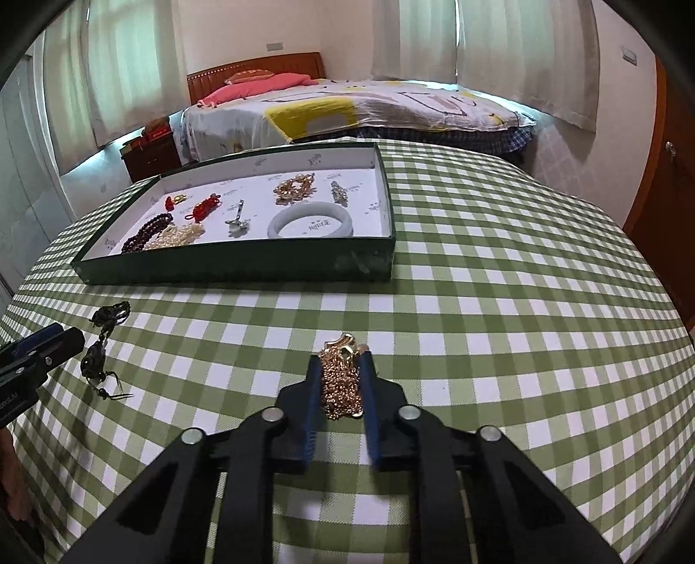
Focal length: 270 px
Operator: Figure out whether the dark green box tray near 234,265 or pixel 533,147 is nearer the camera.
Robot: dark green box tray near 234,265
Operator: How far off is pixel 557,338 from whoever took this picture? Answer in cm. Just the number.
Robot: 12.9
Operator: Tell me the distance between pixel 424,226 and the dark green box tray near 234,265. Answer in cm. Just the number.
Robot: 15.5
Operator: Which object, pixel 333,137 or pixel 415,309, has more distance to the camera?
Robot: pixel 333,137
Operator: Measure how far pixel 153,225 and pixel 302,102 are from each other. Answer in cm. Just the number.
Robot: 44.6
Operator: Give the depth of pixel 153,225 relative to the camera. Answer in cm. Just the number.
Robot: 23.8
